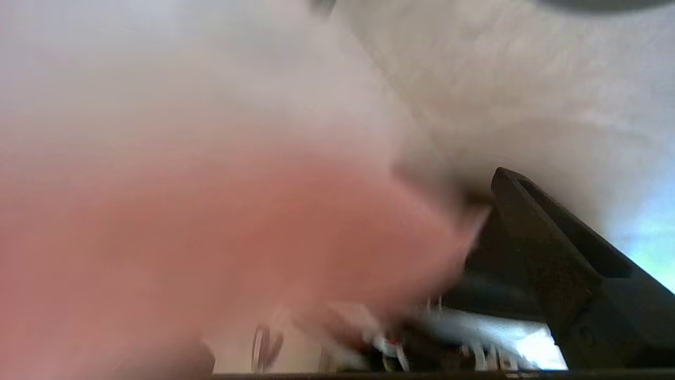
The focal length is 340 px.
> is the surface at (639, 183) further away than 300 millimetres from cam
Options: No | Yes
Yes
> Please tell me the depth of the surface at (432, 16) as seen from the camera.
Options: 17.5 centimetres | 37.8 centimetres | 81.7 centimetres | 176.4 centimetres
37.8 centimetres
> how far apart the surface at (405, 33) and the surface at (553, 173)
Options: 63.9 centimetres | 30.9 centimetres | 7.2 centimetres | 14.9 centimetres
30.9 centimetres
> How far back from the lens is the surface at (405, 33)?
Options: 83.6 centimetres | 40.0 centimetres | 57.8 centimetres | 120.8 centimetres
40.0 centimetres
